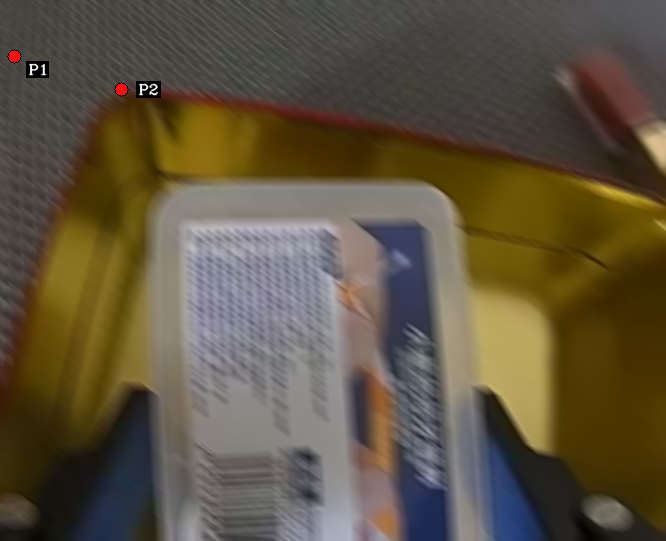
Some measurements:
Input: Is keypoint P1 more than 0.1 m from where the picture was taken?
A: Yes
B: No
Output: A
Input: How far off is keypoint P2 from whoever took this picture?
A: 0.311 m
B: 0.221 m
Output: B
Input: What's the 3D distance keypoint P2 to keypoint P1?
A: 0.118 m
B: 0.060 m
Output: B
